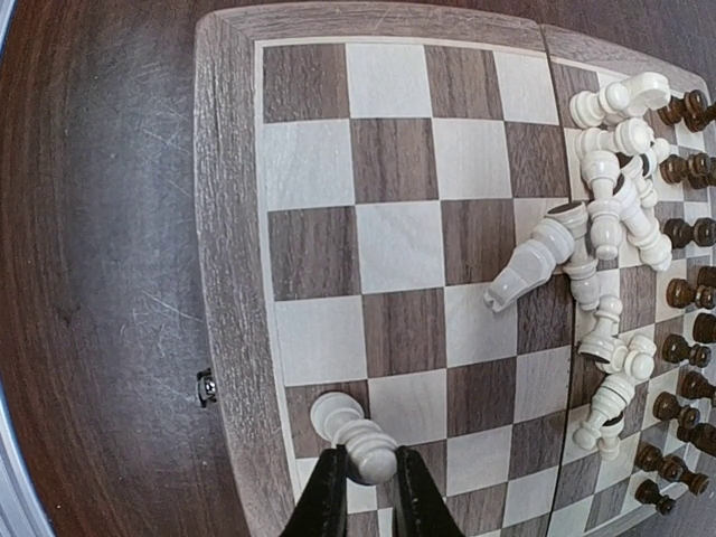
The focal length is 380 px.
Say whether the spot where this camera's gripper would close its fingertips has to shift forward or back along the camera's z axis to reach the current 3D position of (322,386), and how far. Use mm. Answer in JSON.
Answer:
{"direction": "forward", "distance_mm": 37}

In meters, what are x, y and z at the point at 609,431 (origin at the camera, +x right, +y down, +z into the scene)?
(0.109, 0.074, 0.133)

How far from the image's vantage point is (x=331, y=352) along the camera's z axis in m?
0.13

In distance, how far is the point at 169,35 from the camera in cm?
13.5

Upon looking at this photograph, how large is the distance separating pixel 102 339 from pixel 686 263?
0.29m

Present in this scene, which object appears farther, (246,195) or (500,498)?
(500,498)

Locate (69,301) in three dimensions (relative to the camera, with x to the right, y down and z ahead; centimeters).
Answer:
(-13.2, 1.6, 13.5)

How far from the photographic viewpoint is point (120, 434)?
0.463ft

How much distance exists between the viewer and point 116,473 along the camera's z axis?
141 millimetres

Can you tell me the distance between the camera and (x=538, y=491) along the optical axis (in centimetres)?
14.6

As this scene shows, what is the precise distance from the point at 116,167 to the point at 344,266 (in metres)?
0.11

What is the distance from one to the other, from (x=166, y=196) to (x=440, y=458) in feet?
0.51

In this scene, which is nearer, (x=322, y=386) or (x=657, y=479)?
(x=322, y=386)

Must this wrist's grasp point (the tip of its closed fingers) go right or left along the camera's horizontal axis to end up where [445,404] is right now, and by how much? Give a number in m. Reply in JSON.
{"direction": "right", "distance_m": 0.030}

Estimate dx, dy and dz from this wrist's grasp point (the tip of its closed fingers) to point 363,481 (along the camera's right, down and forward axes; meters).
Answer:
(-0.002, -0.002, -0.010)

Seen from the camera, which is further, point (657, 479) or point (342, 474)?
point (657, 479)

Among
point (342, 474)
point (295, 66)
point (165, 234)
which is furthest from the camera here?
point (165, 234)

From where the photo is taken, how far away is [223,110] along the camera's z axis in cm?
11.9

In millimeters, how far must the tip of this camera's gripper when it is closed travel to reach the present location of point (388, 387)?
42

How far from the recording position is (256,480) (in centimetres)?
12.7

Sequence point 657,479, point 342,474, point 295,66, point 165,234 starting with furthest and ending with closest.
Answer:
point 657,479 → point 165,234 → point 295,66 → point 342,474

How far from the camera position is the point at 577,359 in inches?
5.64

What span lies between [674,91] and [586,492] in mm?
225

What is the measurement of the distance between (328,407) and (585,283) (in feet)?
0.34

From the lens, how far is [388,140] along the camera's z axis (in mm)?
127

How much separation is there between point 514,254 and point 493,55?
8.1 centimetres

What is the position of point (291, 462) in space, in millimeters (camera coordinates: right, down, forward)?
(-27, 74, 129)
